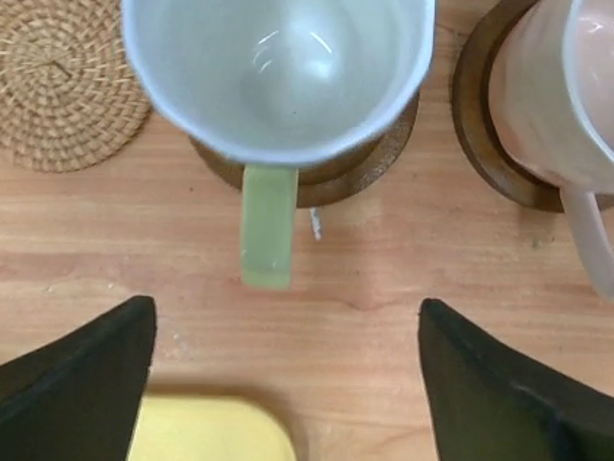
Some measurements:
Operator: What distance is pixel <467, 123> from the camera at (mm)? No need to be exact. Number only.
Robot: 258
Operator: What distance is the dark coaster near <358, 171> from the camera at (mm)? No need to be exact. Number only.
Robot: 260
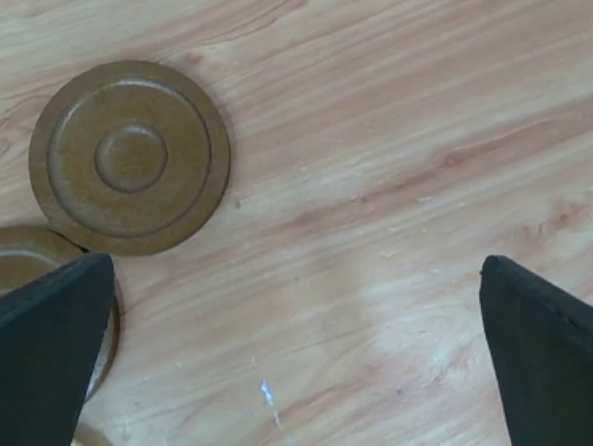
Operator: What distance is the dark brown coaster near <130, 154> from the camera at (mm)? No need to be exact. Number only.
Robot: 348
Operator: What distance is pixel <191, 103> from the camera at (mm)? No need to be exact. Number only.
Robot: 348
